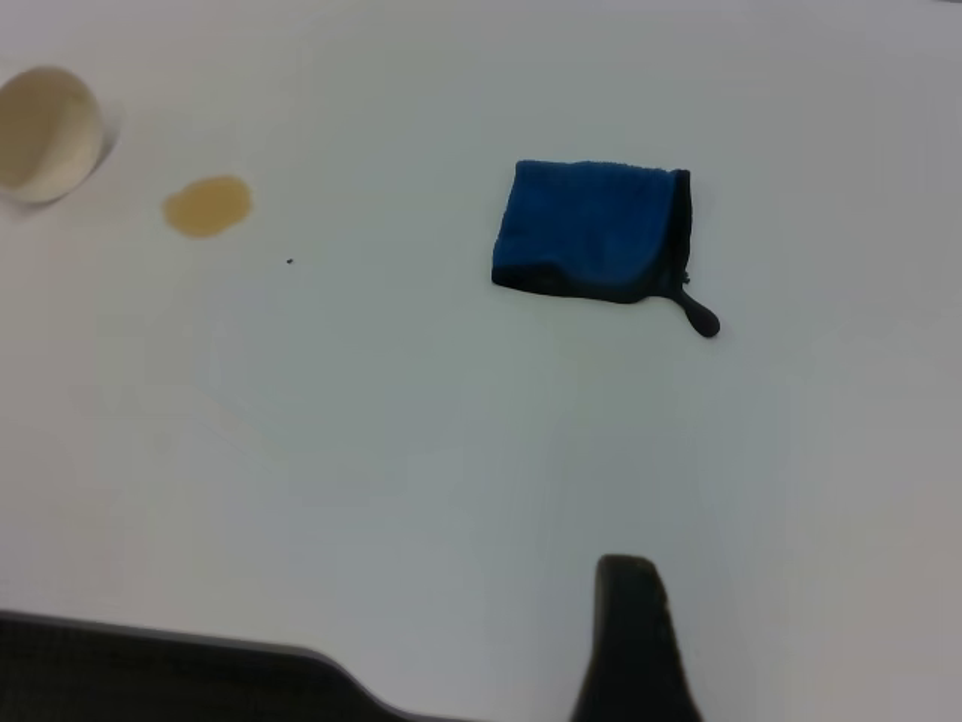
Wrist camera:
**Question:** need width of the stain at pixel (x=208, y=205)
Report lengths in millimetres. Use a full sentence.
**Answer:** The real-world width of the stain at pixel (x=208, y=205) is close to 58 mm.

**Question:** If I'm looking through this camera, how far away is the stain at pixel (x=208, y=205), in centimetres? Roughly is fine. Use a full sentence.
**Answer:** The range from the camera to the stain at pixel (x=208, y=205) is 62 cm.

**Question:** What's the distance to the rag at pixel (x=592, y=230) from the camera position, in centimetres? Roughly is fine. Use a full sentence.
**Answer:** In this image, the depth of the rag at pixel (x=592, y=230) is roughly 60 cm.

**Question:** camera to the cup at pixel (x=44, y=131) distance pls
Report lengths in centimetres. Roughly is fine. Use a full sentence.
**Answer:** Relative to the camera, the cup at pixel (x=44, y=131) sits at a depth of 64 cm.

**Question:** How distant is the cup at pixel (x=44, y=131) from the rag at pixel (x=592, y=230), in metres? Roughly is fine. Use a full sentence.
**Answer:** Measured in 3D, the distance from the rag at pixel (x=592, y=230) to the cup at pixel (x=44, y=131) is 0.38 m.

